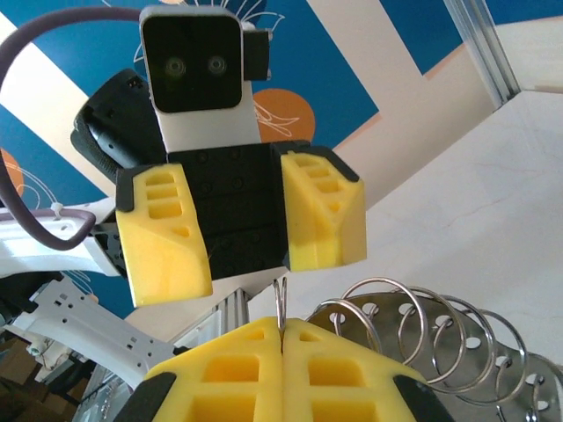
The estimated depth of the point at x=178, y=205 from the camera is 119 mm.
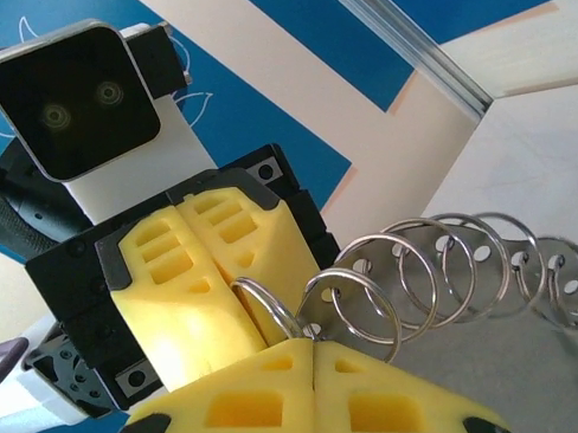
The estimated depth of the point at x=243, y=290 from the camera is 101 mm.
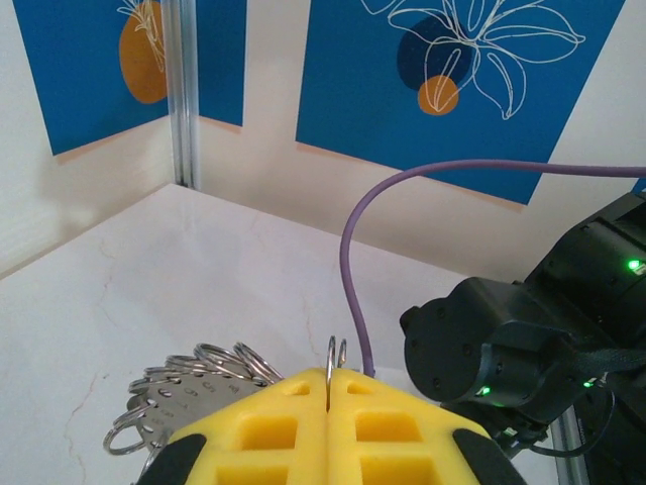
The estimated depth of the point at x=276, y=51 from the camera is 670 mm.
